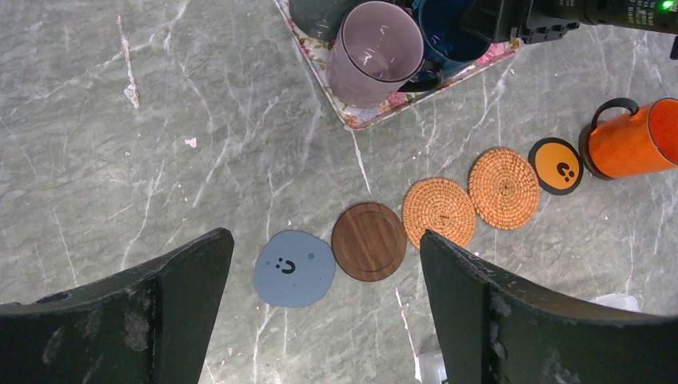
As seen from the wrist camera, should the smooth light-blue coaster seen at <295, 266> be pushed left or right so that it lines up with the gripper?
right
Would the ringed dark wooden coaster seen at <368, 234> need to move right or left in this photo to end up aligned with the gripper?
left
Hey, can you tell me whether the gripper is to the left of the mauve-grey mug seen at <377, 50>? (Y/N)
Y
From what you can see on screen, is the mauve-grey mug up or down from the ringed dark wooden coaster seen at <368, 234>?
up
If the gripper moves 9 in straight forward, do its fingertips undershoot the position level with the smooth light-blue coaster seen at <295, 266>? (Y/N)
N
Direction in the image for moving the mauve-grey mug to the smooth light-blue coaster seen at <295, 266>? Answer up or down.
down
